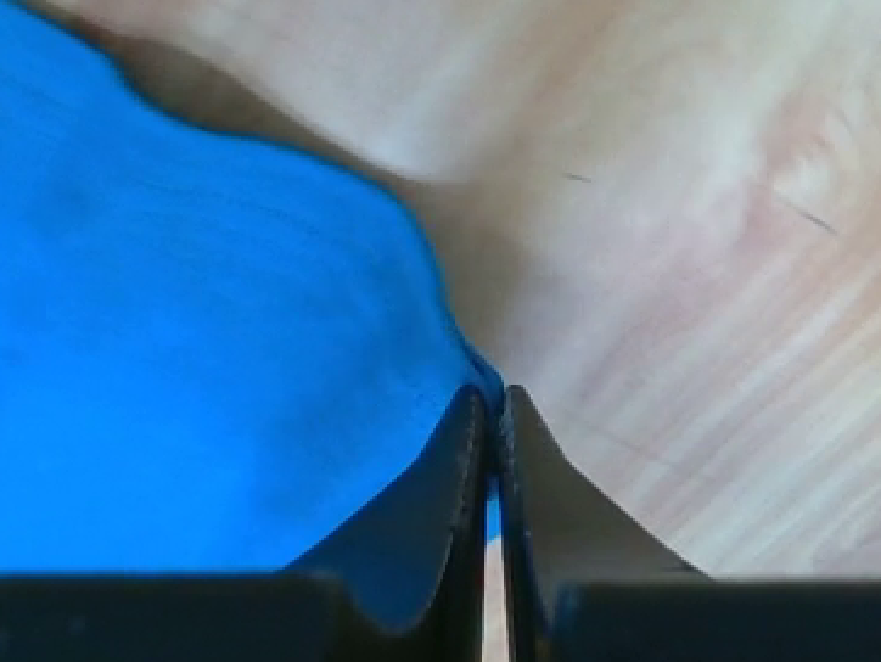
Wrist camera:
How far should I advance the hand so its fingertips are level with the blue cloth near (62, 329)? 2.7 cm.
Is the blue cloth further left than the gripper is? Yep.
